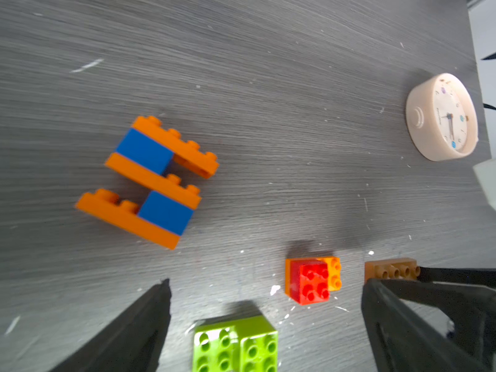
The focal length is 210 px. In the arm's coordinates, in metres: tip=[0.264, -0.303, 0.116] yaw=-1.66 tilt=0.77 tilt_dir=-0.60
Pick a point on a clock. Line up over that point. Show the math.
Clock: pixel (443, 116)
Where the gripper would land: (212, 260)
Offset right in the picture ≈ 0.343 m
Offset up in the picture ≈ 0.183 m
Picture right, in the arm's axes = (cos(yaw), sin(yaw)) = (cos(-1.66), sin(-1.66)) = (-0.089, -0.996)
Picture up, in the arm's axes = (-sin(yaw), cos(yaw)) = (0.996, -0.089)
Move = offset right × picture right + offset up × picture up = 0.343 × (-0.089, -0.996) + 0.183 × (0.996, -0.089) = (0.152, -0.358) m
New position = tip + move = (0.264, -0.303) + (0.152, -0.358) = (0.416, -0.661) m
Length of the move = √(0.152² + (-0.358)²) = 0.389 m
Lined up to begin with (within 0.02 m)? 0.389 ≥ 0.02, so no
